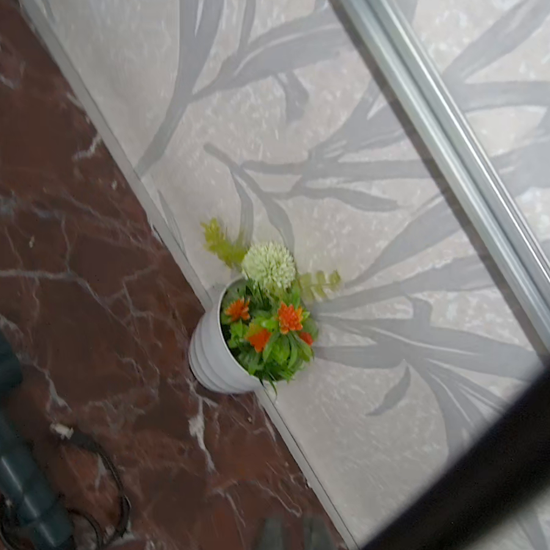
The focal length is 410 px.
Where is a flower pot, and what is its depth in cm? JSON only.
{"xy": [219, 372], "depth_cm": 48.0}
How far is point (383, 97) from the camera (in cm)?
39.0
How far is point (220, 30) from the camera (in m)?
0.464
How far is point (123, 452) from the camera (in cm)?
45.0
